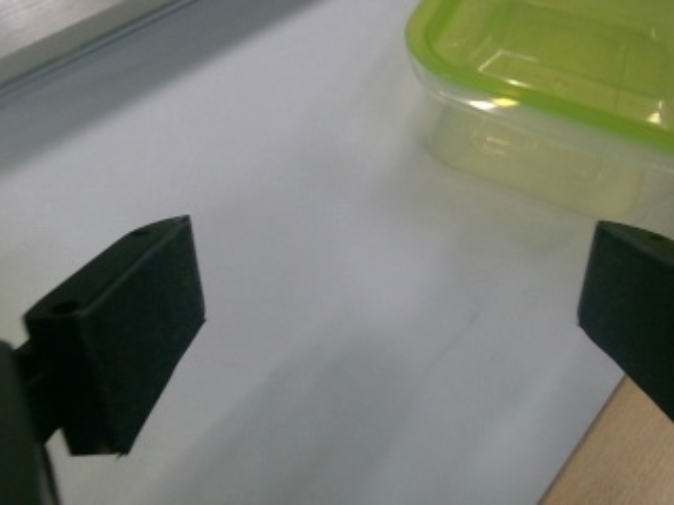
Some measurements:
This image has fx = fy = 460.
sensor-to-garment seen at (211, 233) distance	Not in view.
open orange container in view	NO.
